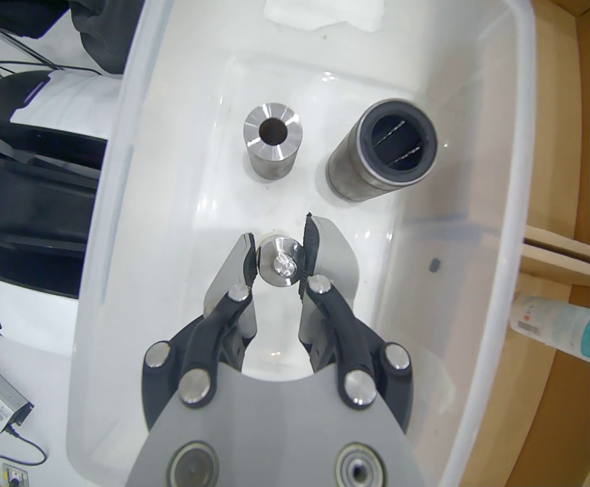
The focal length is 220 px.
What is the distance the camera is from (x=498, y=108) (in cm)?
11.2

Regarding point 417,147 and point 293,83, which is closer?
point 417,147

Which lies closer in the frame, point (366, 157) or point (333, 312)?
point (333, 312)

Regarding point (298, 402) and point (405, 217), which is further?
point (405, 217)

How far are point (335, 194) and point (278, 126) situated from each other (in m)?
0.08

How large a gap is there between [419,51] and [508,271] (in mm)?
163

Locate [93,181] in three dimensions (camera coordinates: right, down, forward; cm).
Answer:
(-42.9, -12.2, 47.2)

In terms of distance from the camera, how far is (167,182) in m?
0.18

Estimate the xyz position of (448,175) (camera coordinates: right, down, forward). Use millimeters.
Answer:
(111, -42, 145)

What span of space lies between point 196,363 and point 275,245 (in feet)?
0.21

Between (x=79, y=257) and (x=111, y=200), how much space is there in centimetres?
58.5

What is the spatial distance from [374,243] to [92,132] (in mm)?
524

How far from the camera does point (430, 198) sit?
0.522ft

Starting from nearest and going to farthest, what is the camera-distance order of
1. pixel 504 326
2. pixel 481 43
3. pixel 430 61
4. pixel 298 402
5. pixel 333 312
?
pixel 298 402 < pixel 333 312 < pixel 504 326 < pixel 481 43 < pixel 430 61

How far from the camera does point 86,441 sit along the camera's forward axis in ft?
0.31

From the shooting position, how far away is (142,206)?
0.569 feet

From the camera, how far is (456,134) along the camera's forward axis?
142mm

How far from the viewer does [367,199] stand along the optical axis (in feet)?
0.58

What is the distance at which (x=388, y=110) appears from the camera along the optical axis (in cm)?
12.4

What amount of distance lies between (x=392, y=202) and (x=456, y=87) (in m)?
0.10

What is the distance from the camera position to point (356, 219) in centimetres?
19.5

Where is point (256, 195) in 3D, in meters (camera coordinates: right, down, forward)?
(-0.027, -0.035, 0.190)

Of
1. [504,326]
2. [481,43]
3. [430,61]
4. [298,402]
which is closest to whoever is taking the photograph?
[298,402]
